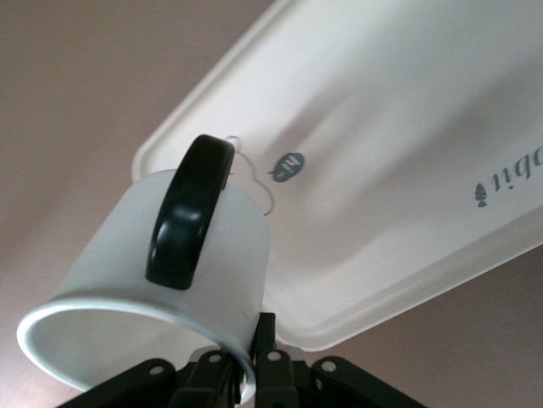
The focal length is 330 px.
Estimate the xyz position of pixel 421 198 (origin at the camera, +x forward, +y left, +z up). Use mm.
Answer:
(221, -99, 6)

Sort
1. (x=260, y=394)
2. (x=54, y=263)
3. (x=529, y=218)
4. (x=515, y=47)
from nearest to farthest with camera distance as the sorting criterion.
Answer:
(x=260, y=394) → (x=515, y=47) → (x=529, y=218) → (x=54, y=263)

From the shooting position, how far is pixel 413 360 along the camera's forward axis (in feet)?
0.910

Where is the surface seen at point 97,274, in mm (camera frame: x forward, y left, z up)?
(109, 59, -22)

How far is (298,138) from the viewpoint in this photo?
0.223 meters

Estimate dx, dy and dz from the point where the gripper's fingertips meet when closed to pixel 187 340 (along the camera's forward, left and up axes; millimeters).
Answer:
(14, 37, -10)

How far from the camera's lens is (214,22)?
0.207 m

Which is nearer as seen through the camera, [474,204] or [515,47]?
[515,47]

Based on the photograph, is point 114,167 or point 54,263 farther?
point 54,263

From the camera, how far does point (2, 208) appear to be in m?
0.302

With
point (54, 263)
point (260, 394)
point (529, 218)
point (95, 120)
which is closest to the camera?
point (260, 394)

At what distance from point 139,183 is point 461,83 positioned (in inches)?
7.35

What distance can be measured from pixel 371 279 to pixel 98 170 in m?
0.234

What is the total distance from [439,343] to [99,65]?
336 millimetres

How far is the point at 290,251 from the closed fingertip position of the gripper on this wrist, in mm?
98

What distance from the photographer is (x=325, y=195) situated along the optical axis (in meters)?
0.234

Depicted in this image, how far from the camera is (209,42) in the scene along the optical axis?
213mm

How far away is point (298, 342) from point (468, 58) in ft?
0.792

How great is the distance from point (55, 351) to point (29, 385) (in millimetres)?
375

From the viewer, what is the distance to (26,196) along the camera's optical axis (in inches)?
11.46

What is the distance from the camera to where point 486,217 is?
21.8 centimetres

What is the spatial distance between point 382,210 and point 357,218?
0.059ft

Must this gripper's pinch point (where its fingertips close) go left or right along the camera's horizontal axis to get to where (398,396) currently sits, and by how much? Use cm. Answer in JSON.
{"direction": "right", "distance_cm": 4.6}

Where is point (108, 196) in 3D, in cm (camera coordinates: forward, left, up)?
(27.4, 13.9, 0.9)

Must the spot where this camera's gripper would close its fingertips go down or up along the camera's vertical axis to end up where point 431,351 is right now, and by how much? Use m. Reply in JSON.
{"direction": "down", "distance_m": 0.057}

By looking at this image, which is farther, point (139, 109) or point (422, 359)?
point (422, 359)

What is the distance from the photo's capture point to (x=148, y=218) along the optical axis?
0.413ft
